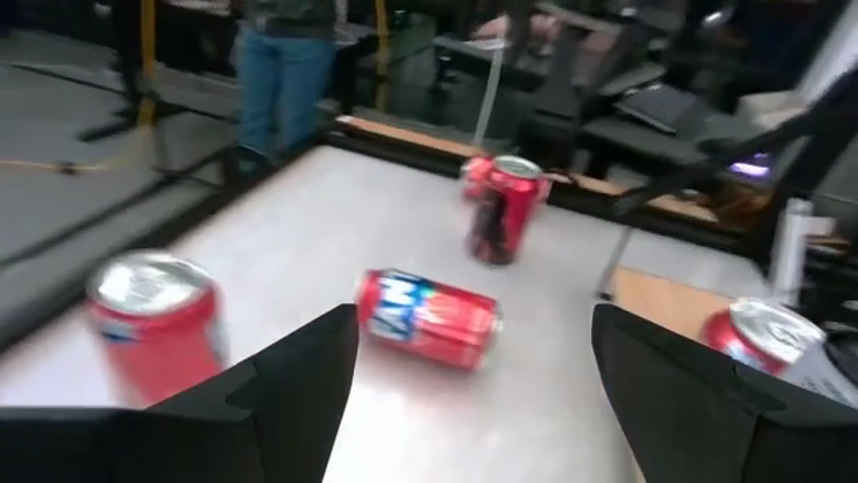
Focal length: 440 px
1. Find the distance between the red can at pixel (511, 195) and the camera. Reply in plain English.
The red can at pixel (511, 195) has a depth from the camera of 471 millimeters.
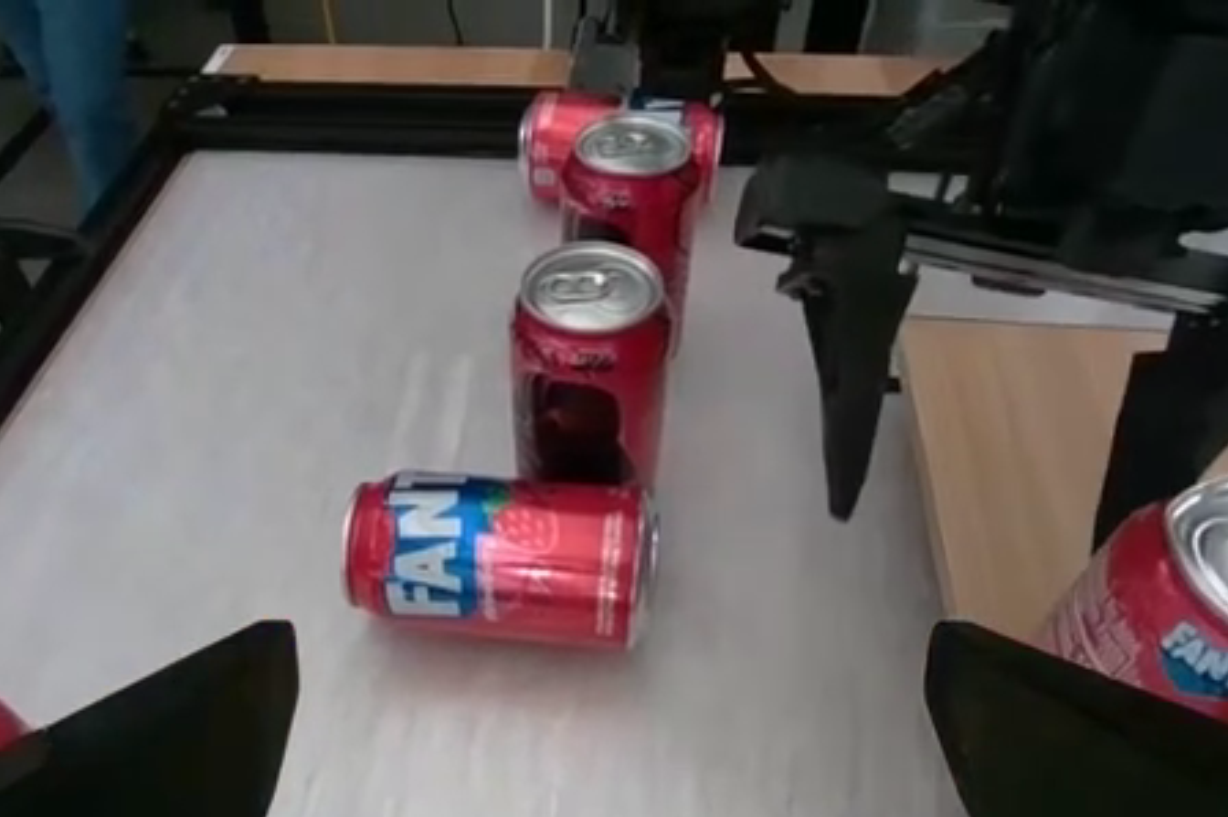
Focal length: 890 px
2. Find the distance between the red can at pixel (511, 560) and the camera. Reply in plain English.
The red can at pixel (511, 560) has a depth from the camera of 337 millimeters.
